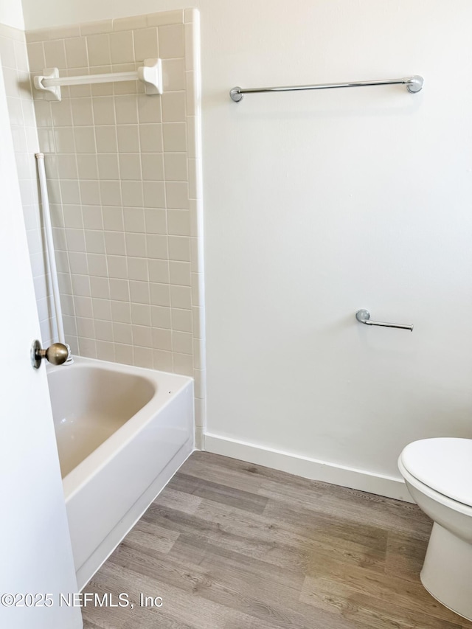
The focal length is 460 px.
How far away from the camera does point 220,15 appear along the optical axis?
167cm

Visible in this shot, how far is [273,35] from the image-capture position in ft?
5.36

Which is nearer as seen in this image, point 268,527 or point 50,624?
point 50,624

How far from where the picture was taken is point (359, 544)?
1717mm

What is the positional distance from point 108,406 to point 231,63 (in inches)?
64.0

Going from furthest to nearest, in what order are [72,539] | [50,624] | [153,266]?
[153,266] > [72,539] > [50,624]

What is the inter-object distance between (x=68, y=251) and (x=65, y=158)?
43 centimetres

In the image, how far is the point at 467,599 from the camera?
1.44 meters

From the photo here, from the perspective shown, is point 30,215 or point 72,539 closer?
point 72,539

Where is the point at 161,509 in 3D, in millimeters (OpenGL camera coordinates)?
(-308, -804, -1880)

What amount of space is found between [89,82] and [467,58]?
137 centimetres

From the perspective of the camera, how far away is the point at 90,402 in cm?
229

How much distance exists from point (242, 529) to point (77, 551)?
627mm

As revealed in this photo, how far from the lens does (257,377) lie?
205 cm

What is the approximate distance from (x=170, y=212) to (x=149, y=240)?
0.17m

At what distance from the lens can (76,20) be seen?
1.88 meters

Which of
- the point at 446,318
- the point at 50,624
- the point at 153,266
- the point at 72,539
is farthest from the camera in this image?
the point at 153,266

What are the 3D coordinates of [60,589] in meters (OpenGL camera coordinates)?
(-0.48, -0.75, -1.24)

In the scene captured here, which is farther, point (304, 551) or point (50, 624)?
point (304, 551)

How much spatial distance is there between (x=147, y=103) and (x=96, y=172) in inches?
15.0

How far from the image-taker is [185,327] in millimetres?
2107

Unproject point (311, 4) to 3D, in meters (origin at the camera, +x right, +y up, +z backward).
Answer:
(0.26, 1.05, -1.55)

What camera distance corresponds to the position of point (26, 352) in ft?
3.41
